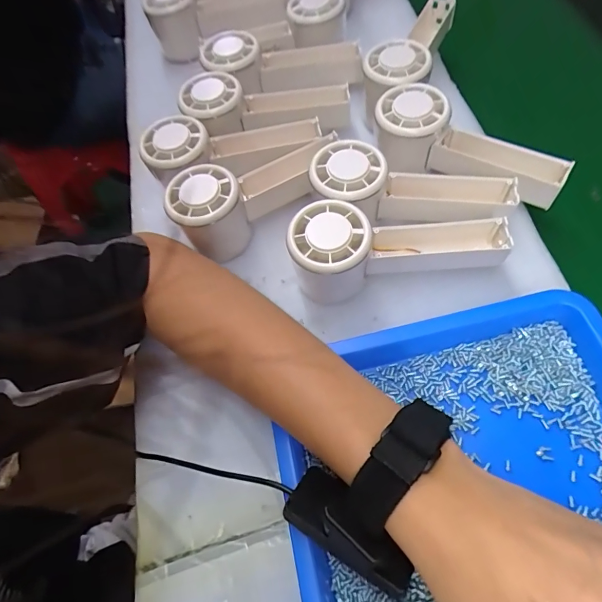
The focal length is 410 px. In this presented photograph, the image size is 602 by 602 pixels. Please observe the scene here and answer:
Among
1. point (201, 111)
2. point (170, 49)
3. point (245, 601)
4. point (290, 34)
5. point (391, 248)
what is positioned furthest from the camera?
point (170, 49)

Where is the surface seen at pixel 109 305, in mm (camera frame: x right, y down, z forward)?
(-124, 3, 268)

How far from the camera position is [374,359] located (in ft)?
0.940

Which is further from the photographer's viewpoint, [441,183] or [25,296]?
[441,183]

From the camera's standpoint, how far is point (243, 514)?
0.264 metres

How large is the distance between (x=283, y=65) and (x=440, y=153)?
0.594 feet

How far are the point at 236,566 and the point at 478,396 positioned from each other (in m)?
0.186

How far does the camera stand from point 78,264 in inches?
9.63

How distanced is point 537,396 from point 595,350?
48 mm

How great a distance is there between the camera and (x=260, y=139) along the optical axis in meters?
0.352

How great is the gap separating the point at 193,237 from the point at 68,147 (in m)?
0.932

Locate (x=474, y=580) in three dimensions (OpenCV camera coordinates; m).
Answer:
(0.068, 0.109, 0.161)

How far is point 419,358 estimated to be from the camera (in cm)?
28.9

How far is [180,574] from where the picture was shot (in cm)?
25.3

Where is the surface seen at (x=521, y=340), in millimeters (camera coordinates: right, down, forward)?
(150, 27, 281)

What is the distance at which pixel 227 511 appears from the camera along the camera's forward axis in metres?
0.266

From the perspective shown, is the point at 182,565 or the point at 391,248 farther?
the point at 391,248

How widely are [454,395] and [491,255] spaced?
10.4 cm

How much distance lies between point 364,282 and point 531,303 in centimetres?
11.3

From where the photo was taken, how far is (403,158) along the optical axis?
13.29 inches

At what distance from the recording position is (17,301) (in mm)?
248

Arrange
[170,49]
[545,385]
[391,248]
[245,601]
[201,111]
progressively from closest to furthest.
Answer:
[245,601] < [545,385] < [391,248] < [201,111] < [170,49]

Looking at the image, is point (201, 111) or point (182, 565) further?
point (201, 111)
